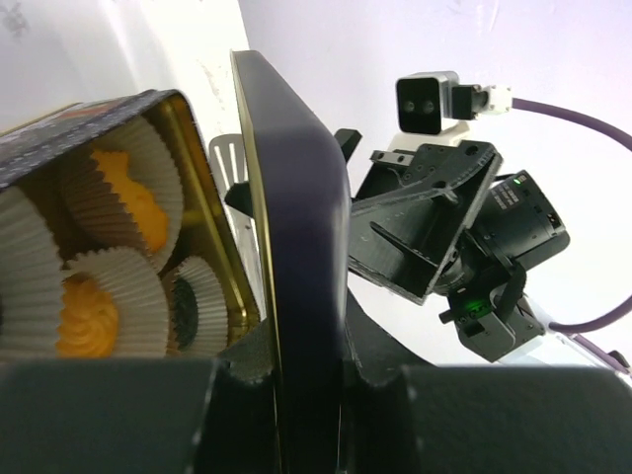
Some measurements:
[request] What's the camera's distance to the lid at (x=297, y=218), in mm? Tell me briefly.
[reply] Close to 60 mm.
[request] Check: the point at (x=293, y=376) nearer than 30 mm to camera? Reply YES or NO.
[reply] NO.
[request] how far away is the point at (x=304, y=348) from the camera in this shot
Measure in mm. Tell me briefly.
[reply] Looks like 68 mm.
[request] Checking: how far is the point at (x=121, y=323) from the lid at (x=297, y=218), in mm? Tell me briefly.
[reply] They're about 164 mm apart.
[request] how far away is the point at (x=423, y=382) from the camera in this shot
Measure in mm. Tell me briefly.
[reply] It's about 32 mm away.
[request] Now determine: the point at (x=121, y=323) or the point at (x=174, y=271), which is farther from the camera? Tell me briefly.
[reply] Probably the point at (x=174, y=271).
